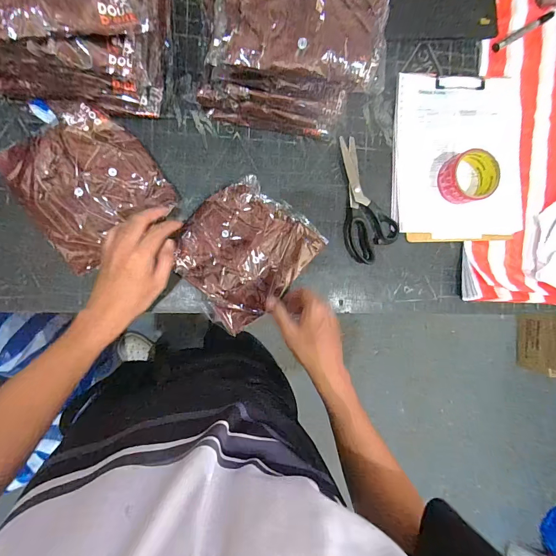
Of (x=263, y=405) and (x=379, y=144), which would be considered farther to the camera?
(x=379, y=144)

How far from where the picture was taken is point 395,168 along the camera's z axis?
0.62 meters

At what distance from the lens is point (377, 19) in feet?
1.44

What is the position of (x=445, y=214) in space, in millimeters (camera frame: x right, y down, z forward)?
(311, -117, 639)

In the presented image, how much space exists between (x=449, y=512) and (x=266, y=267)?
38.2 centimetres

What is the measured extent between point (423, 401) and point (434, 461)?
26.2cm

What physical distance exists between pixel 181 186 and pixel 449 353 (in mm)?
1496

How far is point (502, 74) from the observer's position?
63.8 centimetres

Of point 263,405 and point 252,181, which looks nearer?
point 263,405

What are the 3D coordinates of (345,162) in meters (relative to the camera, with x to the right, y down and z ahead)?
(0.118, -0.201, 0.600)

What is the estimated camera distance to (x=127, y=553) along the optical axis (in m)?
0.19

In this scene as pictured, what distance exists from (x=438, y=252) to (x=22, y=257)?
704 millimetres

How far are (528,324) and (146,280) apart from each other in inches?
65.33

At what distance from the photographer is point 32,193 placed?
0.51m

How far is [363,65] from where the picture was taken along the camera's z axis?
430 mm

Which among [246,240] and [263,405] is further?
[246,240]

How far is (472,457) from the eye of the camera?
1.64 metres

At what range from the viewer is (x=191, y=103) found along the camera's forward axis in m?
0.57

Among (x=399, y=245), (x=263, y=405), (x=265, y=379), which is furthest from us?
(x=399, y=245)

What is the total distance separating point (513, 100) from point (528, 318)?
1.20m

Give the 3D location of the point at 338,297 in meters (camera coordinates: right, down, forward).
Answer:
(0.108, 0.034, 0.617)

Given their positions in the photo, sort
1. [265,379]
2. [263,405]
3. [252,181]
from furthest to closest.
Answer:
1. [252,181]
2. [265,379]
3. [263,405]

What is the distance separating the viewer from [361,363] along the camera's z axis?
1505 millimetres
